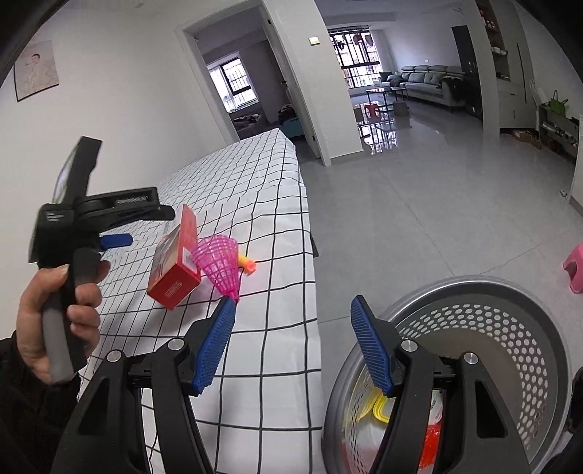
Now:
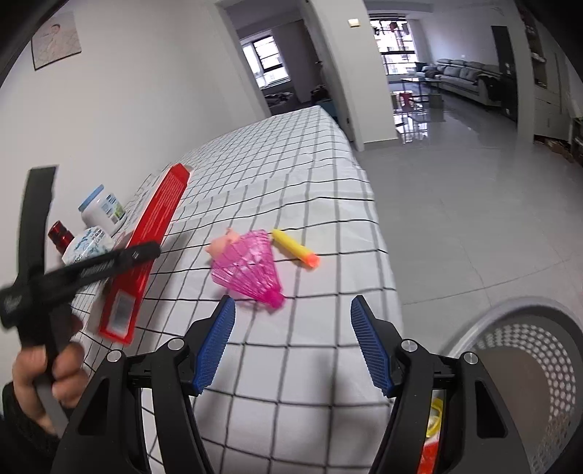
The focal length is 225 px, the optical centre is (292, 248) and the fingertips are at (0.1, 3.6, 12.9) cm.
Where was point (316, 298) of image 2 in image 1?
[252, 295]
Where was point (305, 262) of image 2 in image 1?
[246, 268]
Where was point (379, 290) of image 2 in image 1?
[301, 284]
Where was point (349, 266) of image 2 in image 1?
[280, 268]
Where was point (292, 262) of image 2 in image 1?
[237, 269]
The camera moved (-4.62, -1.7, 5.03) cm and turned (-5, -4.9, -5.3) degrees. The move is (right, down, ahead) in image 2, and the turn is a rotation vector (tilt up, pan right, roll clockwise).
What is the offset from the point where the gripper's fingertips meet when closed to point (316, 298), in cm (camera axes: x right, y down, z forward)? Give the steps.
Match in image 1: (252, 295)
Lens distortion: small
With the camera's turn undone = (252, 295) rotated by (5, 4.9, 5.3) degrees = (269, 272)
Parallax in x = 269 - 316 = -47 px
Pixels from centre = 269 - 292 = -23 px
Depth = (focal length * move right - pixels from centre * move ahead) / parallax = (225 * (-4.62) - (-23) * 5.03) / (-47) = (-1039.5 - (-115.69)) / (-47) = -923.81 / (-47) = 19.7 cm
Right of the camera = (x - centre x) * depth / focal length = (316 - 292) * 19.7 / 225 = 2.1 cm
Down from the camera = (y - centre y) * depth / focal length = (298 - 248) * 19.7 / 225 = 4.4 cm
From the fingertips = (right, down, depth) - fingertips = (2.1, 4.4, 19.7) - (0.1, 3.6, 12.9) = (2.0, 0.8, 6.8) cm
Would closing now pinch that exact spot? no
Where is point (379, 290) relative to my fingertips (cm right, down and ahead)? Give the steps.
Match in image 1: (301, 284)
Lens distortion: too large to triangulate
Depth: about 17.4 cm
Right of the camera: about 7.2 cm
Down from the camera: about 3.5 cm
From the fingertips = (right, down, depth) - fingertips = (7.2, 3.5, 17.4) - (0.1, 3.6, 12.9) = (7.1, -0.1, 4.5) cm
Would closing now pinch that exact spot? no
